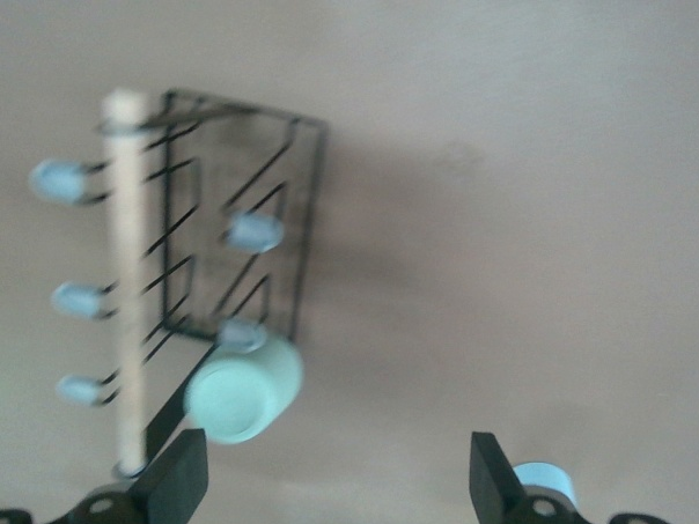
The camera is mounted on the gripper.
**Question:** what sideways move puts the gripper in line with the light blue cup at pixel <550, 481>? (in centimetres)
**Answer:** 19.8 cm to the right

**Question:** From the tips of the fingers, how far forward along the approach axis is the light blue cup at pixel <550, 481>? (in centimetres)
**Answer:** 27.8 cm

